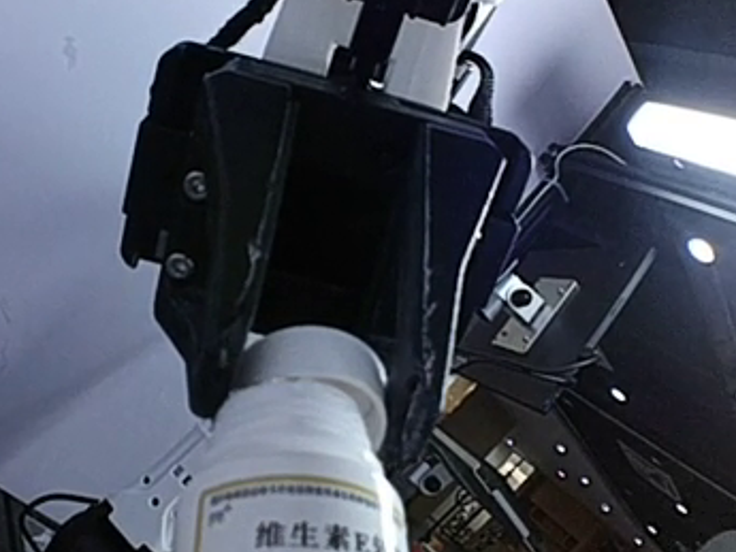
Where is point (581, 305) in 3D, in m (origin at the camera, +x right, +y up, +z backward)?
(0.251, -0.036, -0.838)

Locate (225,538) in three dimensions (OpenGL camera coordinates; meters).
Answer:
(-0.017, -0.033, -0.086)

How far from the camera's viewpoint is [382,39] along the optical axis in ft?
0.576

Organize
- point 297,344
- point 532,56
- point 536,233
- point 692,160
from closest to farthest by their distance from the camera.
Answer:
1. point 297,344
2. point 692,160
3. point 532,56
4. point 536,233

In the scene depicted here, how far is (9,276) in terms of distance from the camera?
0.635 metres

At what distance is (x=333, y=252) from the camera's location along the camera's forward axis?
192mm

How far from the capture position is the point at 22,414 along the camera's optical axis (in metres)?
0.689

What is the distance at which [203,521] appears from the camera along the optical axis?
0.294ft

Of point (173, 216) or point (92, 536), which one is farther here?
point (92, 536)

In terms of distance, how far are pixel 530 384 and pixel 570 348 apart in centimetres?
6.1

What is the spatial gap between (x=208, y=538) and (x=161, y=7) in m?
0.624

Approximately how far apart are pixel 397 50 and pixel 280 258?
0.062m

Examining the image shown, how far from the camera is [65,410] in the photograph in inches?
27.99

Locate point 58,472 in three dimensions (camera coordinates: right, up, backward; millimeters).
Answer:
(-332, -220, -732)

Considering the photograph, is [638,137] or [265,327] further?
[638,137]

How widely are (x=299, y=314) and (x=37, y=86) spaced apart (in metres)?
0.519

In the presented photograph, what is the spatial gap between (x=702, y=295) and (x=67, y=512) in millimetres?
3877

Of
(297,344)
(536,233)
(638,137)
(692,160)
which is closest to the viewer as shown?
(297,344)

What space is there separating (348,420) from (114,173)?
60.6 centimetres

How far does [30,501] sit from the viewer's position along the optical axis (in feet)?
2.390

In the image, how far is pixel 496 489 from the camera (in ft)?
2.631

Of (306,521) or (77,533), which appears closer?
(306,521)

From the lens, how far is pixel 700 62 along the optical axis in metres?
2.593
